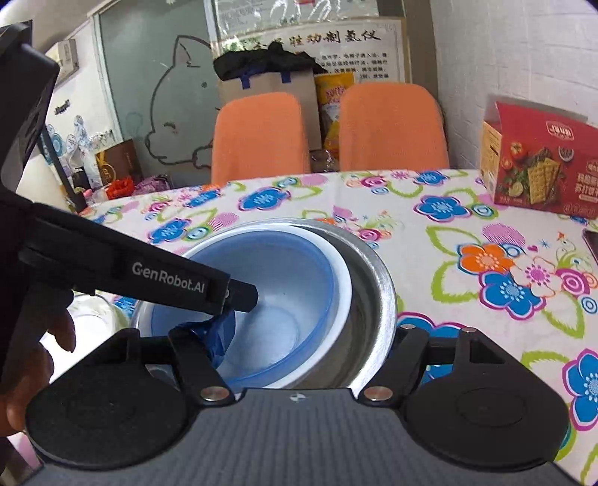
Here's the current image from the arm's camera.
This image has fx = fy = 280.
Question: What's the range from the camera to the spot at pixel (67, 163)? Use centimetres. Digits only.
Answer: 167.9

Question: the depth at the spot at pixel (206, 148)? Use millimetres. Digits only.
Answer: 1517

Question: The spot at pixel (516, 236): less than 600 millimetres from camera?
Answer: yes

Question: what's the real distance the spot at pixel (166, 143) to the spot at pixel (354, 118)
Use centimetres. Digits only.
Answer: 123.2

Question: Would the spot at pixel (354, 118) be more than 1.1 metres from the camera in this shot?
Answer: no

